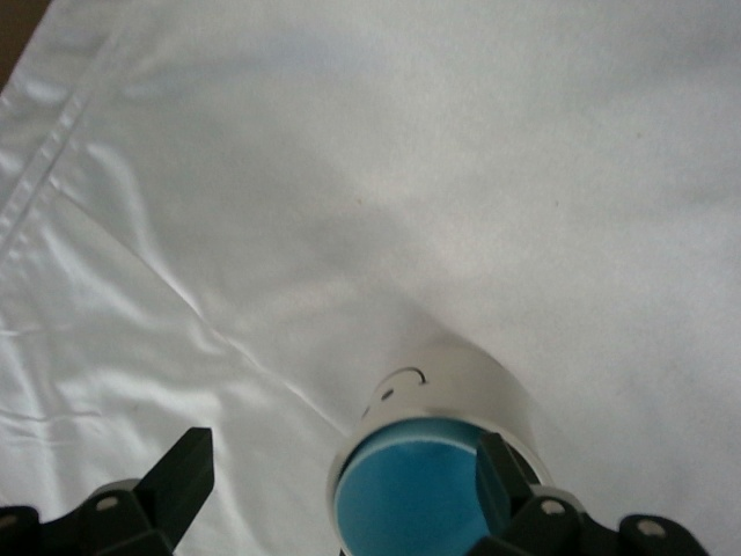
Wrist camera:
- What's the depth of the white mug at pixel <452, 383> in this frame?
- About 0.201 m.
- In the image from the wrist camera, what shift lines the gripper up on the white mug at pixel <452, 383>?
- I'd say 0.045 m to the right and 0.014 m up.
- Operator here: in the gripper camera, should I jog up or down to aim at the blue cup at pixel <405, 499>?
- It has to go down to point at the blue cup at pixel <405, 499>.
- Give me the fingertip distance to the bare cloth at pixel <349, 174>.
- Something like 0.146 m.
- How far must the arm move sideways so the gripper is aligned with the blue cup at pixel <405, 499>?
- Something like 0.025 m to the right.
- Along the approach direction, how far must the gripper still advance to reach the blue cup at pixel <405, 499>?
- The blue cup at pixel <405, 499>: 0.034 m.
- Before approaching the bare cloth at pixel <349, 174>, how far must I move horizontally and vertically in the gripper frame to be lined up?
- To center the bare cloth at pixel <349, 174> on the tool axis, the gripper moves 0.004 m to the left and 0.114 m up.
